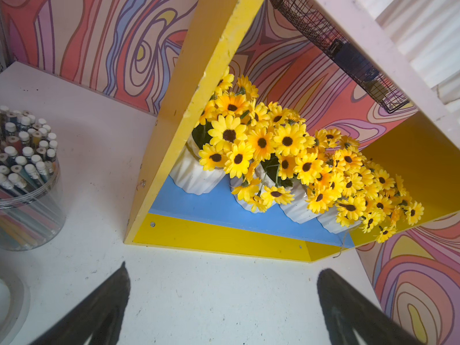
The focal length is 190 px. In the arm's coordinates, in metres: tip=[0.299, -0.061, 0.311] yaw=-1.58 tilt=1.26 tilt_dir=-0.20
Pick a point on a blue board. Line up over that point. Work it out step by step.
Blue board: pixel (204, 203)
Spot straight below the gripper: (116, 331)
Gap right in the image: about 0.059 m
Gap up in the image: about 0.146 m
Image right, in the arm's axes = (cos(yaw), sin(yaw)) = (cos(-1.58), sin(-1.58)) = (-0.009, -1.000)
Image up, in the arm's axes = (-sin(yaw), cos(yaw)) = (1.000, -0.009)
Move = gap right * image right + gap up * image up = 0.059 * (-0.009, -1.000) + 0.146 * (1.000, -0.009) = (0.145, -0.060) m
Target = tip + move = (0.299, -0.061) + (0.145, -0.060) = (0.444, -0.121) m
Distance to move = sqrt(0.145^2 + (-0.060)^2) = 0.157 m
Lined up before moving (within 0.02 m)? 0.157 >= 0.02, so no
